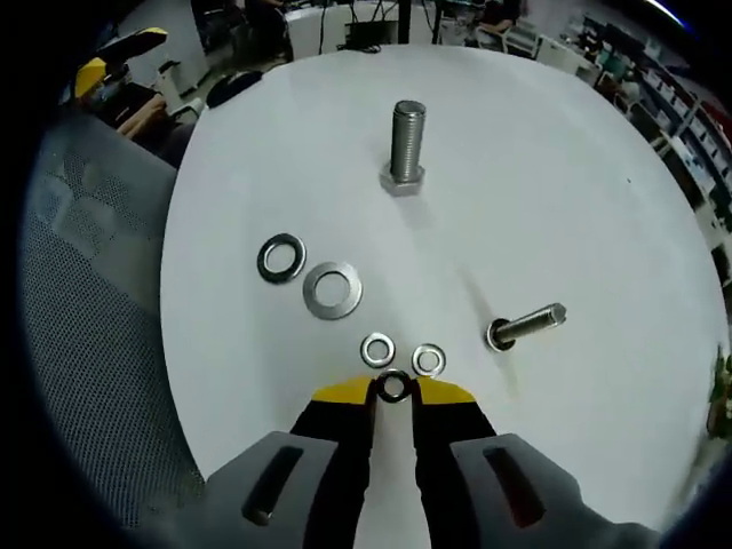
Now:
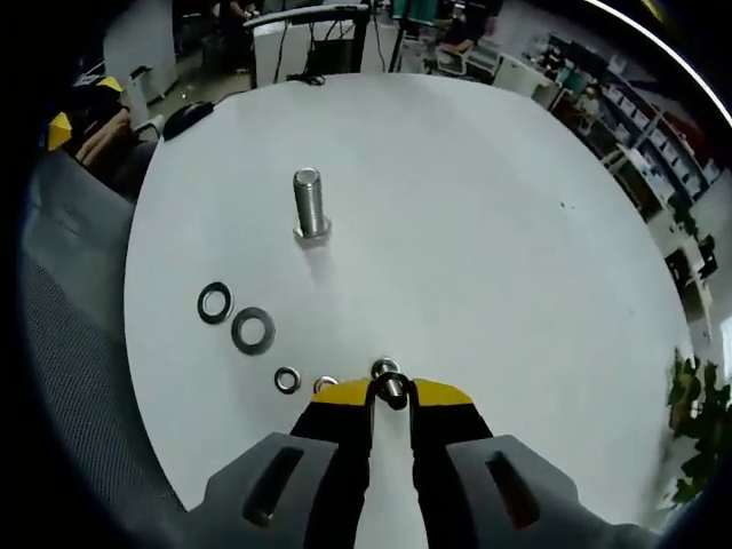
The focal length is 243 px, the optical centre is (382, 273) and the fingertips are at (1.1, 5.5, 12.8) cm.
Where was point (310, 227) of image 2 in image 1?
[402, 170]
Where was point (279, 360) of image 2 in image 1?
[367, 327]
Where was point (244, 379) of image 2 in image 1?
[317, 350]
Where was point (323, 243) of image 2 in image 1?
[415, 191]
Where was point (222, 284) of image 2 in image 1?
[290, 235]
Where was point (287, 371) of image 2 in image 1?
[378, 340]
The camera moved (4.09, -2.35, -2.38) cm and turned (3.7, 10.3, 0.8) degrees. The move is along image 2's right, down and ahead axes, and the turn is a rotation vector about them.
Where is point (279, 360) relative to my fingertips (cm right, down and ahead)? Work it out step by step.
Match in image 1: (367, 327)
Lens distortion: too large to triangulate
Estimated depth ≈ 15.3 cm
Right of the camera ≈ -7.3 cm
Down from the camera ≈ 6.2 cm
Offset = (right, down, depth) − fingertips = (-7.3, 6.2, 15.3) − (1.1, 5.5, 12.8) = (-8.4, 0.7, 2.5) cm
Between the fingers? no
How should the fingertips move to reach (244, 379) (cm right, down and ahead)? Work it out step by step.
Match in image 1: (317, 350)
Lens distortion: too large to triangulate
Estimated depth ≈ 14.2 cm
Right of the camera ≈ -9.9 cm
Down from the camera ≈ 7.6 cm
Offset = (right, down, depth) − fingertips = (-9.9, 7.6, 14.2) − (1.1, 5.5, 12.8) = (-11.0, 2.1, 1.4) cm
Between the fingers? no
